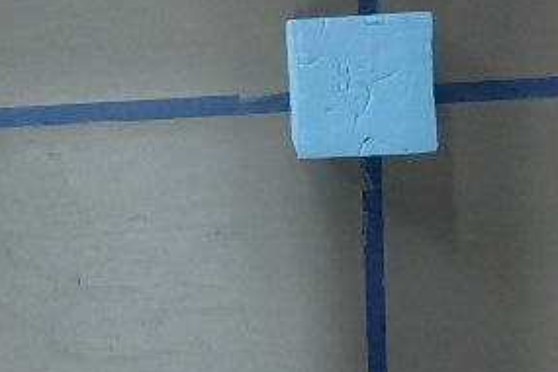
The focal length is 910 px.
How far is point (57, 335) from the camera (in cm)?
47.4
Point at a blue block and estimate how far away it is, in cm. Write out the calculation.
Location: (361, 71)
Opposite edges: (291, 89), (432, 82)
Span in pixels = sqrt((432 - 291)**2 + (89 - 82)**2) = 141 px
Real span ~ 6.0 cm
Distance from the camera = focal length * real span / span in pixels = 910 * 6.0 / 141 = 38.7 cm
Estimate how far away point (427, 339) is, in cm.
46.9
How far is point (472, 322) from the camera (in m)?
0.466
